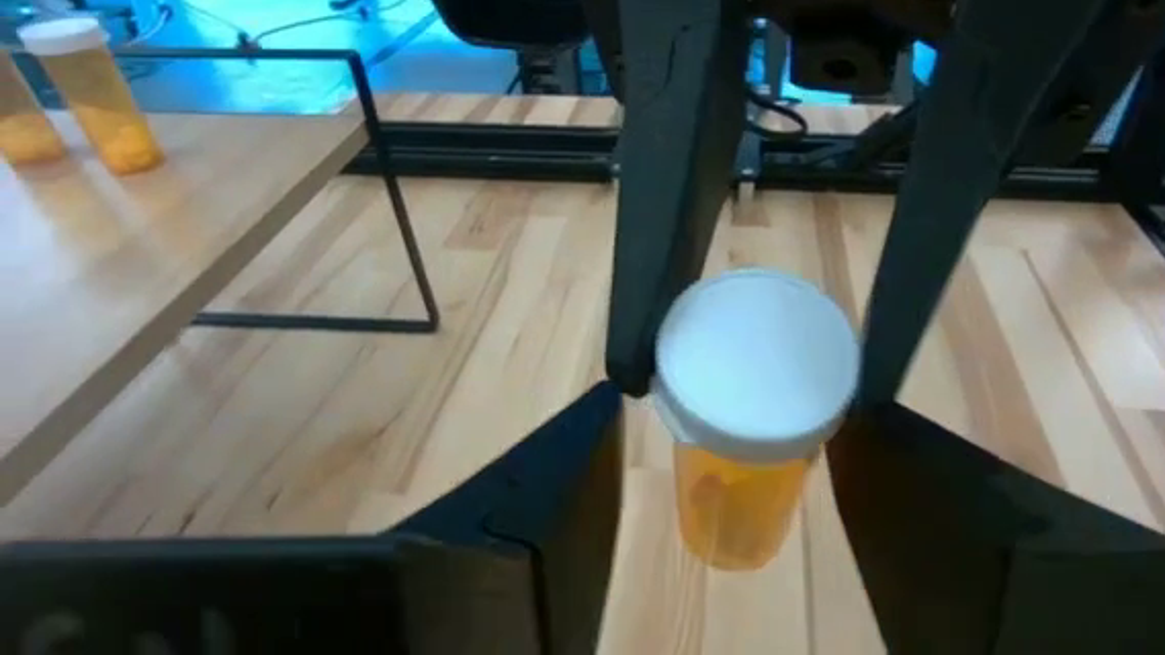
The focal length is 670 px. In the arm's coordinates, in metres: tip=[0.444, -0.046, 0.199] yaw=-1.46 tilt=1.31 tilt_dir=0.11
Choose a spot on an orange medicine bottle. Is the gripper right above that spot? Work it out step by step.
Orange medicine bottle: at (758, 346)
Going straight down, the gripper lands at: (723, 408)
Gap right in the image: about 0.003 m
Gap up in the image: about -0.008 m (as if seen from straight overhead; perspective puts the point's pixel above the landing spot)
Image right, in the arm's axes = (cos(yaw), sin(yaw)) = (cos(-1.46), sin(-1.46)) = (0.111, -0.994)
Image up, in the arm's axes = (-sin(yaw), cos(yaw)) = (0.994, 0.111)
Move = gap right * image right + gap up * image up = 0.003 * (0.111, -0.994) + (-0.008) * (0.994, 0.111) = (-0.008, -0.004) m
New position = tip + move = (0.444, -0.046) + (-0.008, -0.004) = (0.436, -0.050) m
Length of the move = sqrt((-0.008)^2 + (-0.004)^2) = 0.009 m
Lined up (within 0.02 m)? 0.009 < 0.02, so yes
